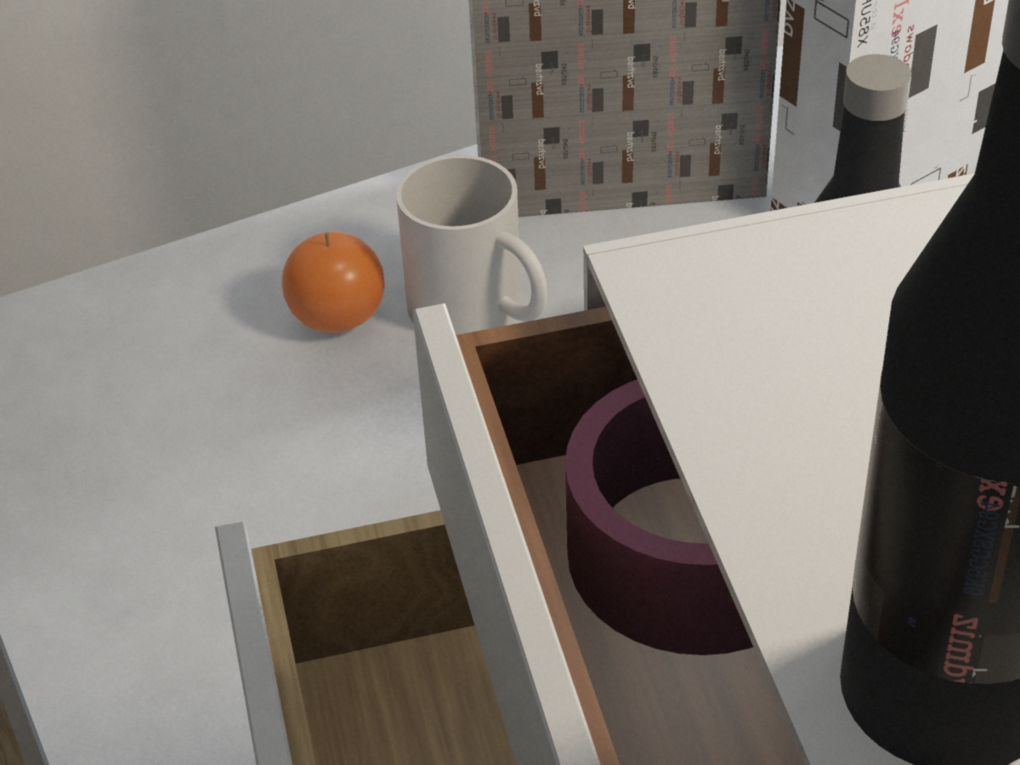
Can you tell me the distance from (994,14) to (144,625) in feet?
2.14

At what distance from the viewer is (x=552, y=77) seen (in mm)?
1207

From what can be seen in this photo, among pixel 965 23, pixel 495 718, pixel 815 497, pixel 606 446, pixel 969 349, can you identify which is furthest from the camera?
pixel 965 23

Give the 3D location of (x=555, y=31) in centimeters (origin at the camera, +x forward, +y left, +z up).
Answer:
(118.2, -2.9, 22.3)

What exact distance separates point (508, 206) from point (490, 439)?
0.54 meters

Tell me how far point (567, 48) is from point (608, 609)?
2.002ft

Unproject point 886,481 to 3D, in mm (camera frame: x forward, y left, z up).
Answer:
(459, -93, -24)

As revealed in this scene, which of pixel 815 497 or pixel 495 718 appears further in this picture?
pixel 495 718

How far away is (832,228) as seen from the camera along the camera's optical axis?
2.238 feet

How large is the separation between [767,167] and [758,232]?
1.976ft

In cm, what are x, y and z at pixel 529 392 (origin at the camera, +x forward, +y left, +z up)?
(69.8, -0.7, -0.4)

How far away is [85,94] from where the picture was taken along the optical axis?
1.46 m

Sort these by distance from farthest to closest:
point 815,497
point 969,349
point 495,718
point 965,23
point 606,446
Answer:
point 965,23 → point 495,718 → point 606,446 → point 815,497 → point 969,349

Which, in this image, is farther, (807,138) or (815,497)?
(807,138)

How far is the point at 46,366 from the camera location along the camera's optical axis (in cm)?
119.0

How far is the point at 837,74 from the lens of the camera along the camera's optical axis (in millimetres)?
1141

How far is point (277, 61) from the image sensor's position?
151.7 cm

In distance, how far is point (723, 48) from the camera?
3.944ft

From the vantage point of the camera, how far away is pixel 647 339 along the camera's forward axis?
0.64 meters

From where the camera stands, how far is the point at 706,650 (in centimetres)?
65.0

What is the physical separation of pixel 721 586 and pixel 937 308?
226 mm

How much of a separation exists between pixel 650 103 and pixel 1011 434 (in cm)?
83.0
